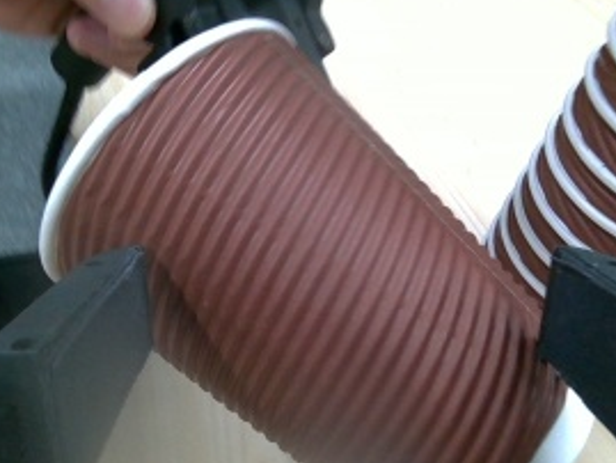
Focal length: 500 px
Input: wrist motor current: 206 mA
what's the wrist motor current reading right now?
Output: 206 mA
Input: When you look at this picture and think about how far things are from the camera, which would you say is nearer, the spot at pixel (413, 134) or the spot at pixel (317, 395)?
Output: the spot at pixel (317, 395)
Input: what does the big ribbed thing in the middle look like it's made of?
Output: it looks like ridged paper or cardboard.
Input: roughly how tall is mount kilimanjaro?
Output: it's about 5,895 metres tall.
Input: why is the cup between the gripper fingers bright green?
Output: it's not green, it's brown
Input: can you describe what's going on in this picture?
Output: a brown ribbed cup is tilted between two dark gripper fingers over a pale surface. a second ribbed cup with white ridges is partly visible on the right. part of someone's hand shows at the top left, next to something black.
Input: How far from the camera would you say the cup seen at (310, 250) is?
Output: 12.0 centimetres
